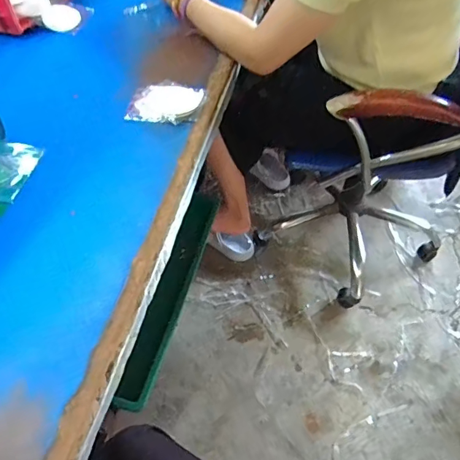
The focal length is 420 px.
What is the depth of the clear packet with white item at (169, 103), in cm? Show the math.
Opposite edges: (131, 100), (201, 106)
True size ~ 11.7 cm
Apparent size = sqrt((201 - 131)**2 + (106 - 100)**2) = 70 px
Distance = focal length * true size / apparent size = 420 * 11.7 / 70 = 70.2 cm
